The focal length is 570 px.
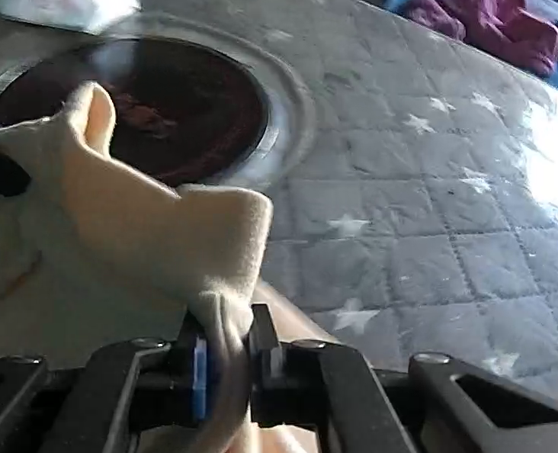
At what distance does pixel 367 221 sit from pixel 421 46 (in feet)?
0.955

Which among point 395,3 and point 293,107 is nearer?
point 293,107

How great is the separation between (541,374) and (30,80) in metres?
0.454

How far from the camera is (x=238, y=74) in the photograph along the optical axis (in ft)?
1.606

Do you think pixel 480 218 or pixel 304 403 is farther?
pixel 480 218

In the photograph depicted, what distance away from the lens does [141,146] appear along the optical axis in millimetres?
402

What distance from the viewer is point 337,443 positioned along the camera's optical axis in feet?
0.234

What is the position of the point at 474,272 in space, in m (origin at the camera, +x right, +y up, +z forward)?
(0.124, -0.031, 0.347)

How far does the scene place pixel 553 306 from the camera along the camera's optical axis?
1.099ft

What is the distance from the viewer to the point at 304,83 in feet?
1.601

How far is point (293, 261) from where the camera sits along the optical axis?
340 mm

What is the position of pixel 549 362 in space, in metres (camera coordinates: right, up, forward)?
(0.161, -0.082, 0.303)

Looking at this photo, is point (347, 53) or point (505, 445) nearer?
point (505, 445)

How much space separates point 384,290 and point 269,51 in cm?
28.9

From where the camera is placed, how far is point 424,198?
0.394 metres

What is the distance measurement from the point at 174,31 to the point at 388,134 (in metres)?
0.242

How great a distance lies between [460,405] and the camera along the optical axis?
0.256 ft

